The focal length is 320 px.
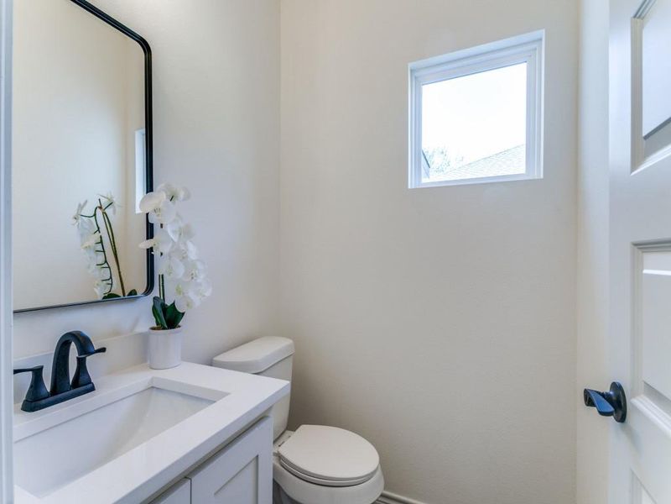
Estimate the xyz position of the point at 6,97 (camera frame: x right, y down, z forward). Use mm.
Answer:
(-347, -162, 333)

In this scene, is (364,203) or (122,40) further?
(364,203)

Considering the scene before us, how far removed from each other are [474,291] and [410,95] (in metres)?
0.93

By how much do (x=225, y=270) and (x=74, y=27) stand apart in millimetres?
893

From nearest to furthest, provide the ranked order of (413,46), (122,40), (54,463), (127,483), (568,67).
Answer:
(127,483) → (54,463) → (122,40) → (568,67) → (413,46)

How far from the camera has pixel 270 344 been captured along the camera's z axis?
1411mm

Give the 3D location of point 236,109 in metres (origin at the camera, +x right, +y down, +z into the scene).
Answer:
(-0.45, -0.65, 1.45)

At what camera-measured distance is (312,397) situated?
5.47 feet

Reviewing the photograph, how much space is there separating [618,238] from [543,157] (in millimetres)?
752

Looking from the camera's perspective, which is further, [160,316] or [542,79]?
[542,79]

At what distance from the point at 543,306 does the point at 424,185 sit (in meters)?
0.71

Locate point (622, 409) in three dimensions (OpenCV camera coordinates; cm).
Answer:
(53, 29, 59)

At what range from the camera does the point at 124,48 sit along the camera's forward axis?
1003 mm

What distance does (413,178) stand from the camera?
1511mm

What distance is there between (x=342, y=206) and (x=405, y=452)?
3.93ft

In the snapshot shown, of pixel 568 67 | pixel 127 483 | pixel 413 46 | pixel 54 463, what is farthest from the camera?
pixel 413 46

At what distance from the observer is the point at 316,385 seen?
165 cm

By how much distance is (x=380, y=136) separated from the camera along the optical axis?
4.95ft

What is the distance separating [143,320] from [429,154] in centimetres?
139

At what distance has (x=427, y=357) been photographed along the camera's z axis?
1421 mm

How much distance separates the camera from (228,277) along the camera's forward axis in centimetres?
139

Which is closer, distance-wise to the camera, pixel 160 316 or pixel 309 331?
pixel 160 316

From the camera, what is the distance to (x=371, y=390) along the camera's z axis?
1.53 m
